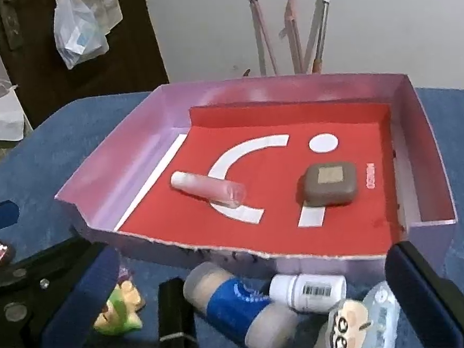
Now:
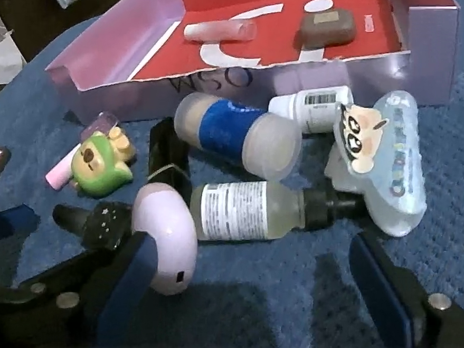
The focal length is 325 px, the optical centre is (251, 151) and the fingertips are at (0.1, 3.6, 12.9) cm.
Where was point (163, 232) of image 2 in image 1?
out of view
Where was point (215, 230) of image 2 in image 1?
out of view
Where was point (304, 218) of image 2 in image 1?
out of view
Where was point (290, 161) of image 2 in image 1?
[284, 345]
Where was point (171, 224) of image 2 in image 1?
out of view
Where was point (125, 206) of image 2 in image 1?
out of view
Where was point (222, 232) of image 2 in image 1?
out of view
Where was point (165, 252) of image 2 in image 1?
out of view
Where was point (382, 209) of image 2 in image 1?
out of view
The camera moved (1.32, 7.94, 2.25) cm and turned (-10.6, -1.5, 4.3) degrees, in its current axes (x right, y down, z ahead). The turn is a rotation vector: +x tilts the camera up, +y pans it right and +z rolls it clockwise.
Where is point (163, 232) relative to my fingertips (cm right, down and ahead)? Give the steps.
Match in image 1: out of view, so can't triangulate
Depth ≈ 13.4 cm
Right of the camera ≈ -3.8 cm
Down from the camera ≈ 3.5 cm
From the fingertips = (right, down, depth) - fingertips = (-3.8, 3.5, 13.4) - (0.1, 3.6, 12.9) = (-3.9, -0.1, 0.5) cm
Between the fingers? maybe
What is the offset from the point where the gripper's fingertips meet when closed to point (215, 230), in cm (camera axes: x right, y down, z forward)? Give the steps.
Match in image 1: out of view, so can't triangulate
Depth ≈ 15.2 cm
Right of the camera = (x - centre x) · depth / focal length = (215 - 251) · 15.2 / 325 = -1.7 cm
Down from the camera = (y - centre y) · depth / focal length = (230 - 151) · 15.2 / 325 = 3.7 cm
From the fingertips = (right, down, depth) - fingertips = (-1.7, 3.7, 15.2) - (0.1, 3.6, 12.9) = (-1.8, 0.1, 2.3) cm
Between the fingers? no
